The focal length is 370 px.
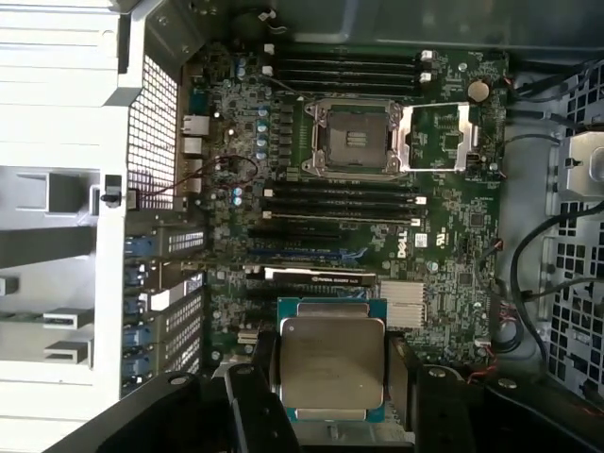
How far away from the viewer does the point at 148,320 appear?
260 millimetres

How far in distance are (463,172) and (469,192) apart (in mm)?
21

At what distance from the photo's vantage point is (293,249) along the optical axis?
367 mm

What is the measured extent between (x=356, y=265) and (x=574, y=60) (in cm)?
29.6

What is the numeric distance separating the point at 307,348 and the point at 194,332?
0.221 metres

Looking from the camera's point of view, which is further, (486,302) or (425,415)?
(486,302)

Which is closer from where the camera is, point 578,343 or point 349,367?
point 349,367

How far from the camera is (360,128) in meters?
0.360

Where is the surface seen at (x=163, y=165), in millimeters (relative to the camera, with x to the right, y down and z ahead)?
(-114, -54, 306)

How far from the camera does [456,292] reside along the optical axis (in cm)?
36.7

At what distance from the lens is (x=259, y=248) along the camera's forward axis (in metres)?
0.369

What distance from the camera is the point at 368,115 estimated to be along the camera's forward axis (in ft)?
1.179

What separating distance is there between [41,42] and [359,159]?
261mm

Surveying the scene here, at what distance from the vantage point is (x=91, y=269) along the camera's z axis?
15.41 inches

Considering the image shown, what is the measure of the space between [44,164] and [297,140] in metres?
0.273

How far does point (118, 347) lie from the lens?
0.731 ft

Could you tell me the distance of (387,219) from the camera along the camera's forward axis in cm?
36.4

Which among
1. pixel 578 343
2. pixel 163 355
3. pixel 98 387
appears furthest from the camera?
pixel 578 343

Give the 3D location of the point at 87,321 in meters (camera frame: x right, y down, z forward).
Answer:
(-0.226, 0.095, 0.388)

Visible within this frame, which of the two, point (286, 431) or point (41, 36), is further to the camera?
point (41, 36)

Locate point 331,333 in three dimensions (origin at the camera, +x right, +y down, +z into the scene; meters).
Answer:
(0.012, 0.042, 0.154)

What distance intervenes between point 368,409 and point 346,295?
20.7 centimetres

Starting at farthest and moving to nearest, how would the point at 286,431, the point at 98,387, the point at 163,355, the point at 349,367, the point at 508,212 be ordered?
1. the point at 508,212
2. the point at 163,355
3. the point at 98,387
4. the point at 349,367
5. the point at 286,431
